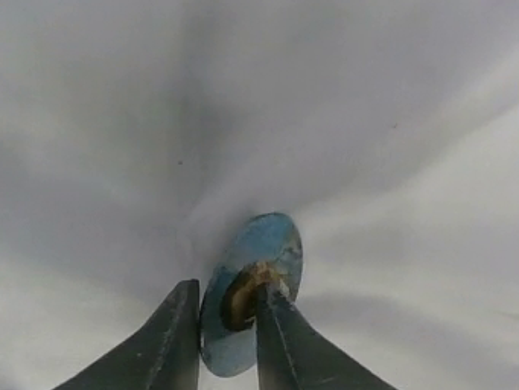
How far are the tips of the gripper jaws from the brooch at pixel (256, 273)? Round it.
1 centimetre
